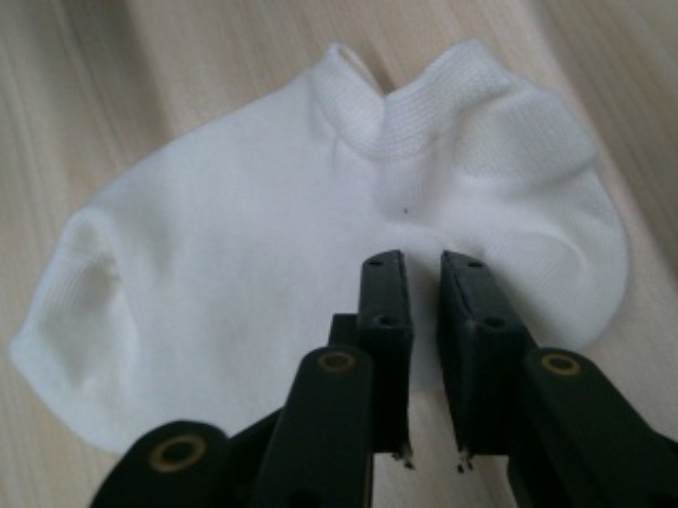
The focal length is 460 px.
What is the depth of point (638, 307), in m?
0.106
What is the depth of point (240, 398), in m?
0.120
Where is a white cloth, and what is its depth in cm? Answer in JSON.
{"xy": [202, 276], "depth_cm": 12.6}
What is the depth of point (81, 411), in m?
0.128
